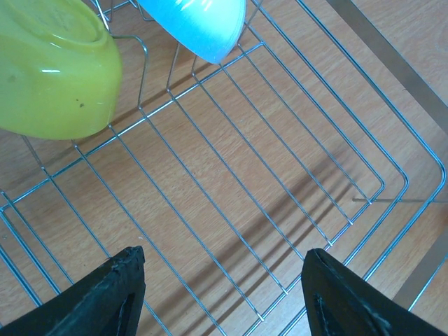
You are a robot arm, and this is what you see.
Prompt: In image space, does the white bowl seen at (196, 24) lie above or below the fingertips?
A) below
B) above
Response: B) above

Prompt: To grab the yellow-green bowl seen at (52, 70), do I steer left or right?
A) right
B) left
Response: B) left

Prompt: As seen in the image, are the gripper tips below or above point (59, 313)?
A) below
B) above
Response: B) above

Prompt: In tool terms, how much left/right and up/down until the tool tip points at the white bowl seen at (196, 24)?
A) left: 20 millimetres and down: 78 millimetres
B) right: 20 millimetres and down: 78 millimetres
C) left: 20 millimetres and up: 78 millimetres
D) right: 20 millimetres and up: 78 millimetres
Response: C) left: 20 millimetres and up: 78 millimetres

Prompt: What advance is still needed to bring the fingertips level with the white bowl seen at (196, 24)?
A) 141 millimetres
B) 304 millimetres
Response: A) 141 millimetres

